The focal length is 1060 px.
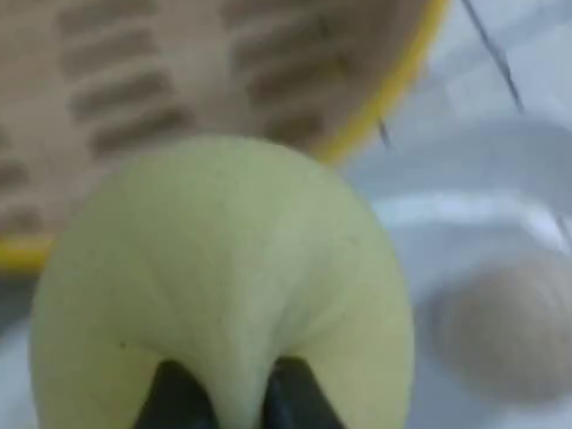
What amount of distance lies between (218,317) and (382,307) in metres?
0.036

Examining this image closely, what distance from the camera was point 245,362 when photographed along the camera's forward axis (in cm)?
11.3

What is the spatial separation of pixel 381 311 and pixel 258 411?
0.144 feet

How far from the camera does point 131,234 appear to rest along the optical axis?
13.3 cm

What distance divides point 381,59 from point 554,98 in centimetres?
9.5

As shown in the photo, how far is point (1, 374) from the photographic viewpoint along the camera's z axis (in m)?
0.306

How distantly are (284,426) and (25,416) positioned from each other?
0.227 m

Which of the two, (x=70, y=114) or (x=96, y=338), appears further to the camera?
(x=70, y=114)

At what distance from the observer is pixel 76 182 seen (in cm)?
29.5

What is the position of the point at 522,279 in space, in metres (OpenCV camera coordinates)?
(0.074, 0.020, 0.348)

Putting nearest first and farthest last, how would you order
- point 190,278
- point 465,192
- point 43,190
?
point 190,278 < point 43,190 < point 465,192

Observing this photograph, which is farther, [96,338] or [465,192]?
[465,192]

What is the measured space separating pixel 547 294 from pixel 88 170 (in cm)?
14.7

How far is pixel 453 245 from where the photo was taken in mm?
357

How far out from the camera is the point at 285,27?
31.6 cm

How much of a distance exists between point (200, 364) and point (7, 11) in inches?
8.11

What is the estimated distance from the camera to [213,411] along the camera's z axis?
0.104 m

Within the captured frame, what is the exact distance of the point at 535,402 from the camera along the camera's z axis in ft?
1.061

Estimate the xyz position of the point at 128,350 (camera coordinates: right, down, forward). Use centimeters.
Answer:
(-1.9, 1.7, 13.0)

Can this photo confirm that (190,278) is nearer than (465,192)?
Yes

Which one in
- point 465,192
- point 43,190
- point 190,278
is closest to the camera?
point 190,278

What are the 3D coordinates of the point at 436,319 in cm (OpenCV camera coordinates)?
(4.9, 3.4, 35.7)

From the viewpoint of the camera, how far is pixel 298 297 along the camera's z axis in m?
0.128
